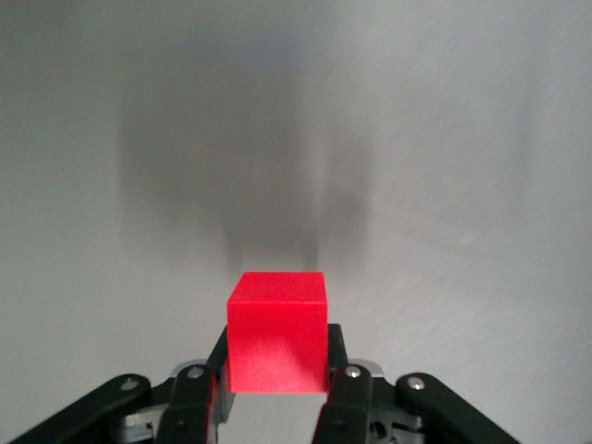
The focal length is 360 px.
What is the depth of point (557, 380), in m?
0.214
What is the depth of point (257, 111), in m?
0.203
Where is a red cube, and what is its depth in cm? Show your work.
Position in the image: (278, 327)
Edge pixels: (228, 333), (327, 333)
Apparent size = 327 − 228 = 99 px
Real size ≈ 3.6 cm
Depth = focal length × real size / apparent size = 360 × 3.6 / 99 = 13.1 cm
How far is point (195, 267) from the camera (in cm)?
21.9
